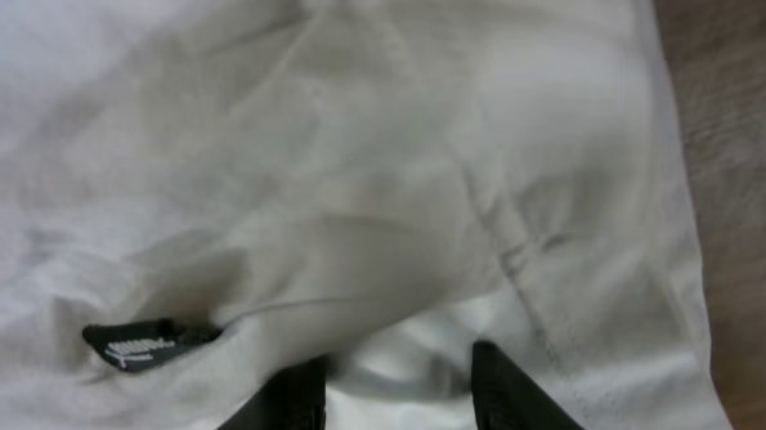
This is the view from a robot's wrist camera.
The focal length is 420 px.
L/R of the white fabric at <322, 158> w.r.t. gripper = Left.
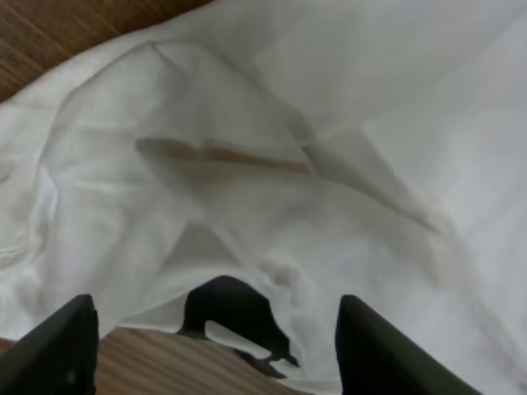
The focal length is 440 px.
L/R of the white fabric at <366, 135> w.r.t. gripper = Right.
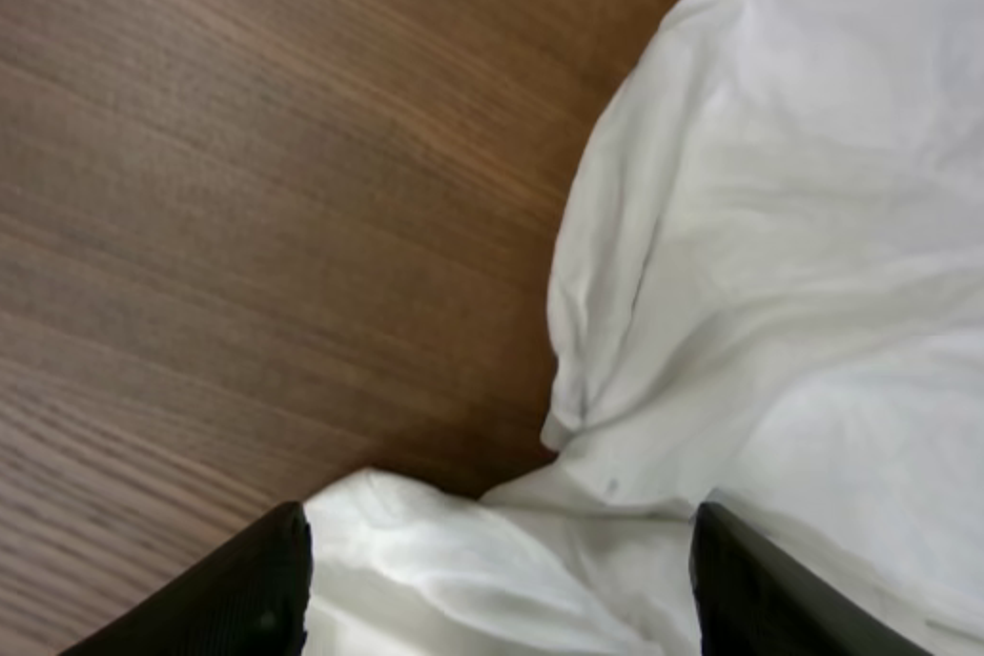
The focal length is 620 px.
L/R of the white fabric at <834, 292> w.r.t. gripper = Right.
